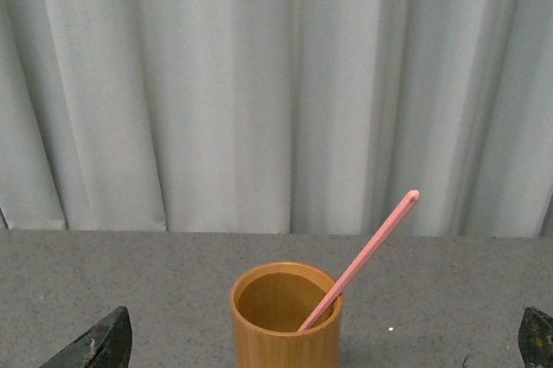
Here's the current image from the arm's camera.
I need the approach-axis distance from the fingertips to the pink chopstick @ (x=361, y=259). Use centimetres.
18.8 centimetres
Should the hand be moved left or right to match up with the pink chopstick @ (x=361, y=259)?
Right
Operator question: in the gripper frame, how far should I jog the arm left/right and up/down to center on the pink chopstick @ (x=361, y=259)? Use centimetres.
Right 4.9 centimetres, down 11.9 centimetres
